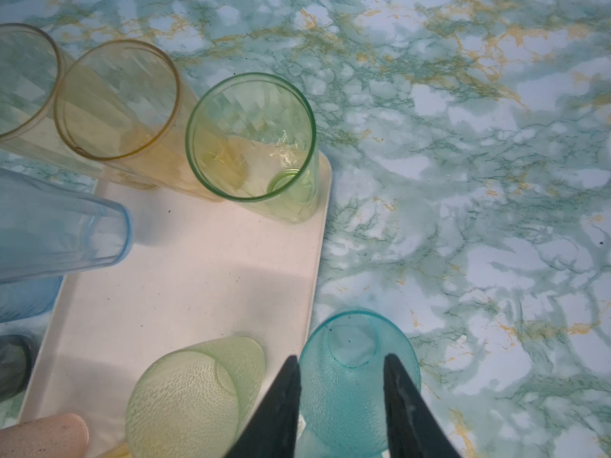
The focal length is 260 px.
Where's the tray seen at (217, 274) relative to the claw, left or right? Left.
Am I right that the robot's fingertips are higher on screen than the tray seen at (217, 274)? No.
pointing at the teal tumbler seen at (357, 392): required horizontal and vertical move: Right: 0.014 m, down: 0.076 m.
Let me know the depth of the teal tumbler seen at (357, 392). 0.164 m.
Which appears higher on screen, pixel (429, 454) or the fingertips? The fingertips.
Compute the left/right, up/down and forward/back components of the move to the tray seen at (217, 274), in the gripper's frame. Left: 0.132 m, down: 0.086 m, forward: 0.167 m.
